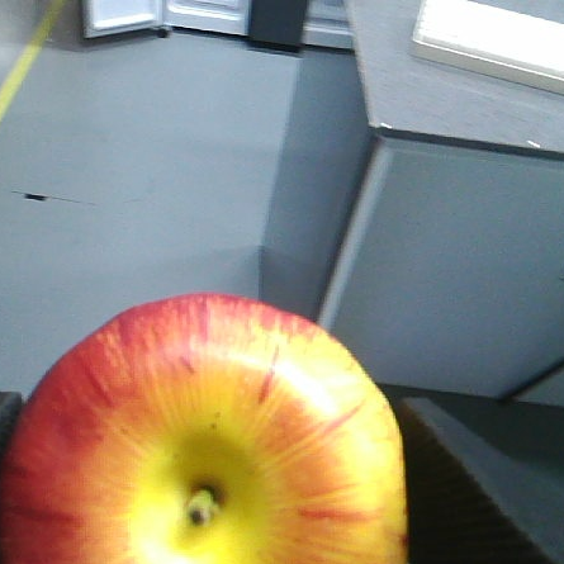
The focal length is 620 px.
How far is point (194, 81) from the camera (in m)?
2.564
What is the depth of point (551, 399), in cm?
160.1
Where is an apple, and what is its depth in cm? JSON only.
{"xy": [204, 456], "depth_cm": 10.2}
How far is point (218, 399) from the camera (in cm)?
10.2
